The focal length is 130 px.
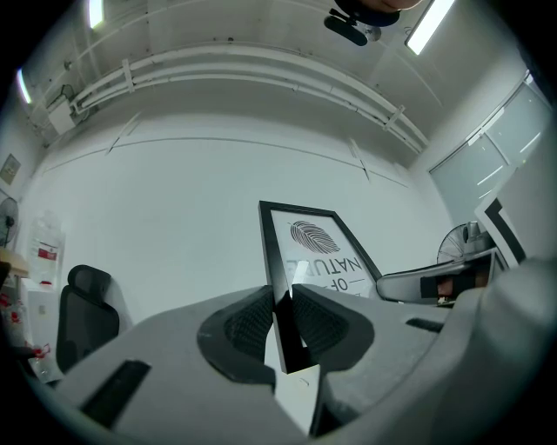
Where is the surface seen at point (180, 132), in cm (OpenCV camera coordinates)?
(-83.6, -75.6, 83.8)

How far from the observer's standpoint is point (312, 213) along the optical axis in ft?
0.688

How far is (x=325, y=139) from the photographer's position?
1.208 meters

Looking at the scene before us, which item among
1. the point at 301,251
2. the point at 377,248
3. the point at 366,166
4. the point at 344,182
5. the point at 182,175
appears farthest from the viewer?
the point at 366,166

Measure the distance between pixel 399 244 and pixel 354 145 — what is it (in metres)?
1.184

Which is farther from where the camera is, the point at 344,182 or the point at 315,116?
the point at 315,116

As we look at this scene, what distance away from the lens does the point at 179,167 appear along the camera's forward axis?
0.711 meters

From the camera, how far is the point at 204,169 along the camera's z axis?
74.1cm

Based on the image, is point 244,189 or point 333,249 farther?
point 244,189

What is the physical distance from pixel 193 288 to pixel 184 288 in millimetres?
48

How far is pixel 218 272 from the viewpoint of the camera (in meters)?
0.552

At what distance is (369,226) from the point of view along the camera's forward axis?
86.3 centimetres

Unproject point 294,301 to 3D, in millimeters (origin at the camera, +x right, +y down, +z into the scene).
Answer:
(13, 67, 98)

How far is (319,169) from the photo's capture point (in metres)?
0.969

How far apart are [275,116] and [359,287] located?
1627 mm

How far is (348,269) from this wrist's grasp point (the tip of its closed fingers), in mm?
87

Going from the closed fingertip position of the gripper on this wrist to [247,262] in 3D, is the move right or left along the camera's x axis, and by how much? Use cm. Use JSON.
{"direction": "left", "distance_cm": 15.6}

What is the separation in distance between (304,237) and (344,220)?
777 mm

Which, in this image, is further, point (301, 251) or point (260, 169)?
point (260, 169)

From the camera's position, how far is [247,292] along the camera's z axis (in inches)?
3.62

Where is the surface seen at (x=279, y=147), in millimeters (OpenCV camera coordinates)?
(8, -592, 972)

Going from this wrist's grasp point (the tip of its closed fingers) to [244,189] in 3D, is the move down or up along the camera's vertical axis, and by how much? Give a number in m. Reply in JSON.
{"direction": "up", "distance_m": 0.236}

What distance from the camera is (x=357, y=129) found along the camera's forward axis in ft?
5.302

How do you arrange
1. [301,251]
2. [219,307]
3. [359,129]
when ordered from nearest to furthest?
[219,307], [301,251], [359,129]

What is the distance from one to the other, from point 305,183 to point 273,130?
647mm

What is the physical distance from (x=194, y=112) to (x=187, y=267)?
4.936ft

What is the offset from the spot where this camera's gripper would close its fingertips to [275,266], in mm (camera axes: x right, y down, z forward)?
(-11, -8, 17)
